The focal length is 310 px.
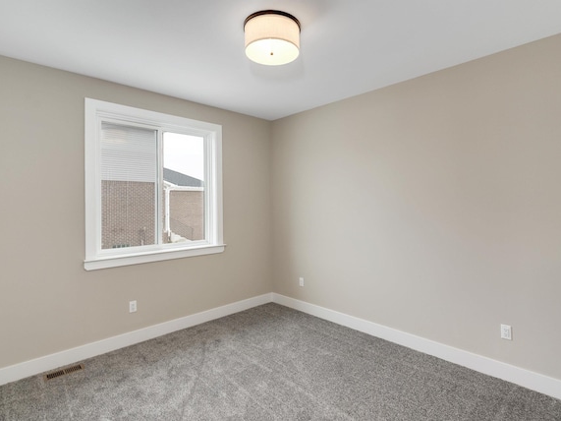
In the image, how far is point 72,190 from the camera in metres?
2.78

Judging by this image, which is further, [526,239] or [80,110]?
[80,110]

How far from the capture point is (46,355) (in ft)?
8.64

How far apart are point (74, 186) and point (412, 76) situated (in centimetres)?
318

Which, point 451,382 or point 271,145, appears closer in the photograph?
point 451,382

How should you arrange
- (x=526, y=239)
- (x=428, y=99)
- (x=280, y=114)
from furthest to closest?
(x=280, y=114) > (x=428, y=99) > (x=526, y=239)

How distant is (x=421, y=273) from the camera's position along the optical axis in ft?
9.40

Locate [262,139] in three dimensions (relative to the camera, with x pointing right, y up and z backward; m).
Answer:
(-0.24, 0.97, -4.30)

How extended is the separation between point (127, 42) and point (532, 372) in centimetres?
378

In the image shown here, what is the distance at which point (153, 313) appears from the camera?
3279 mm

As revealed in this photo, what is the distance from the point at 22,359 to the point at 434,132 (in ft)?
12.8

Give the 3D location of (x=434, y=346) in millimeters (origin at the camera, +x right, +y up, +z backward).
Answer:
(1383, -1219, -2767)

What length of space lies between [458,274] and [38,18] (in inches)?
139

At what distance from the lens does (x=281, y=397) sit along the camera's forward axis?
221cm

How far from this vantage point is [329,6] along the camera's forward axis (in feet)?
6.06

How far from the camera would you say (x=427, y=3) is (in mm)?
1814

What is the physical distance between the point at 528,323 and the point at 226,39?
301 centimetres

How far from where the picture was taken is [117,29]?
2091 mm

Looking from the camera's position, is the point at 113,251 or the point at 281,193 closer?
the point at 113,251

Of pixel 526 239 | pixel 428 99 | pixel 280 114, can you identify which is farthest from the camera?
pixel 280 114

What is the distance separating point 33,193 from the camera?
260 centimetres

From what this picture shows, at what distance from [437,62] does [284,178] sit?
221 cm

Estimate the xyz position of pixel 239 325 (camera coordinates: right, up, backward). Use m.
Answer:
(-0.46, -1.29, -3.53)
